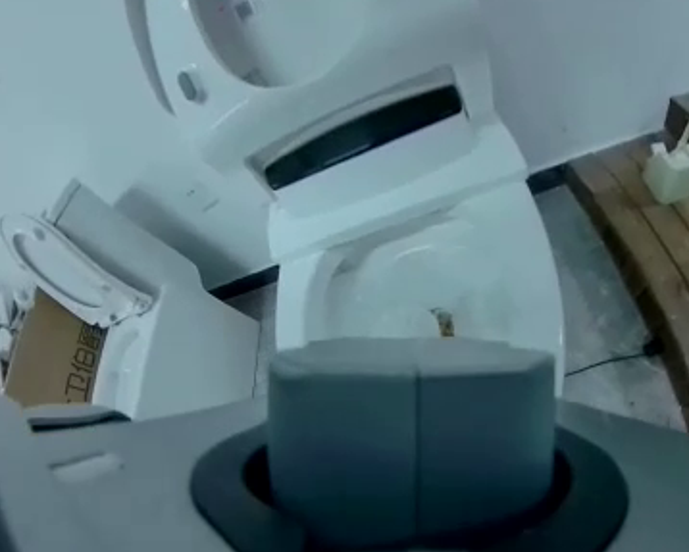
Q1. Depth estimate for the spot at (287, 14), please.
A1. 0.296 m

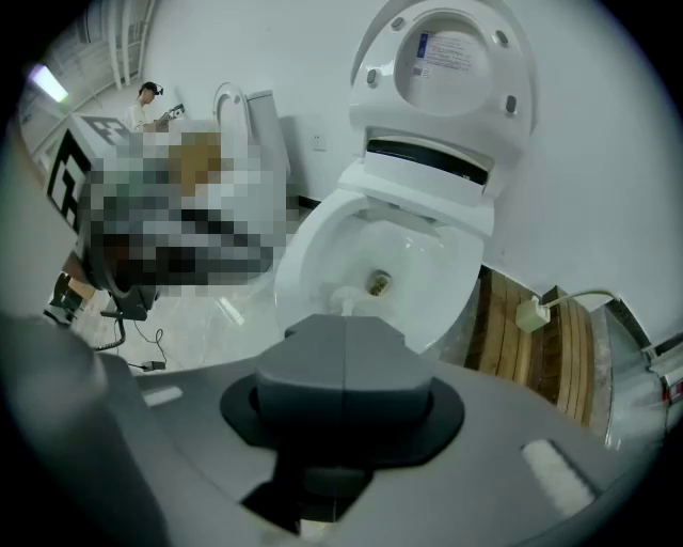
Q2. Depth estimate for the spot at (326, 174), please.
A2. 0.756 m

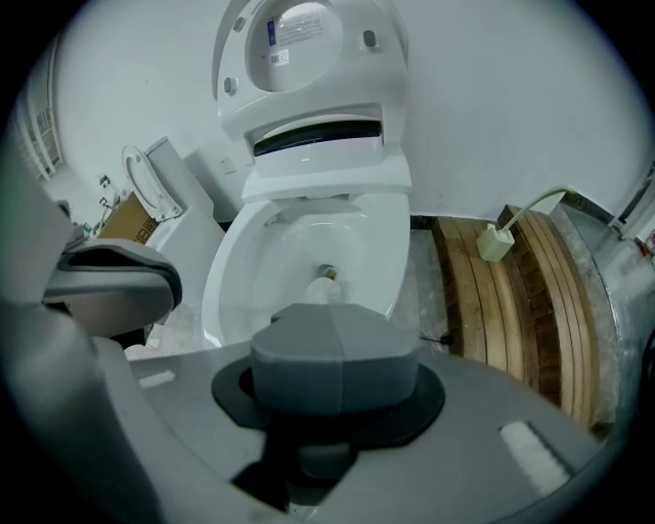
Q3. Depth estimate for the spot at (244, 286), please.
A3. 0.307 m

